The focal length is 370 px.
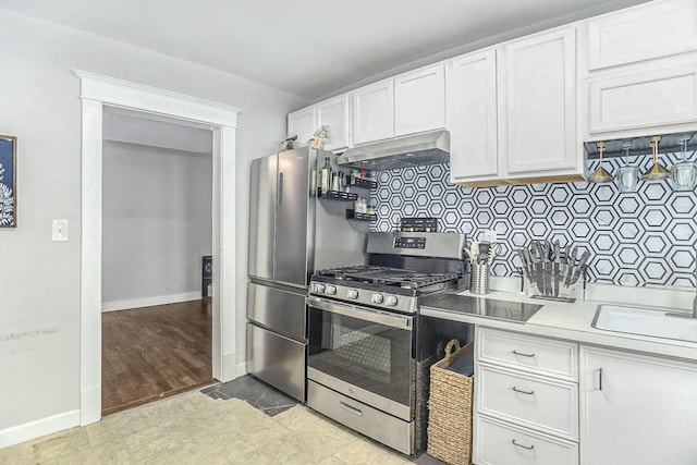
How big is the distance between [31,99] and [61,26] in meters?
0.51

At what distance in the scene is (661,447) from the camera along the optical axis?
1.40 m

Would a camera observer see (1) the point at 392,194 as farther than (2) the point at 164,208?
No

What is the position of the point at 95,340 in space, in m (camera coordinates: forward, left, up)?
(2.43, 1.66, -0.71)

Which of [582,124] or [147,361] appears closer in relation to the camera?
[582,124]

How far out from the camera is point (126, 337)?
417 centimetres

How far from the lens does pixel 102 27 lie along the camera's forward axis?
2332 mm

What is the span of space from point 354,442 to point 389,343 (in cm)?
65

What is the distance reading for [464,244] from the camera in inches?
101

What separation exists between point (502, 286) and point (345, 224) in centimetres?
120

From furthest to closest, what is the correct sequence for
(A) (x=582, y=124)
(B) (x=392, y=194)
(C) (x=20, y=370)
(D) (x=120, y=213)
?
(D) (x=120, y=213) > (B) (x=392, y=194) > (C) (x=20, y=370) > (A) (x=582, y=124)

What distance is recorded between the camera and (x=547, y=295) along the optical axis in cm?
214

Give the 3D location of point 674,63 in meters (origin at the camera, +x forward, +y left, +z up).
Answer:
(1.62, -1.43, 0.74)

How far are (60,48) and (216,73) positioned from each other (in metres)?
1.00

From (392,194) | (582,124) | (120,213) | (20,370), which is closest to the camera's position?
(582,124)

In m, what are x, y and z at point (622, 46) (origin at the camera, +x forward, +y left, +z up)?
(1.73, -1.28, 0.87)

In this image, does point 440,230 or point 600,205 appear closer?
point 600,205

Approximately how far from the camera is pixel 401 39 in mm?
2471

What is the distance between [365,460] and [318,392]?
58 centimetres

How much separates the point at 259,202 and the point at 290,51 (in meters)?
1.17

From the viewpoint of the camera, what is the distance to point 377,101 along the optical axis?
8.73 feet

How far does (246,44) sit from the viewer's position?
2.54 metres

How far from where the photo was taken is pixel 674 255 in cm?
187
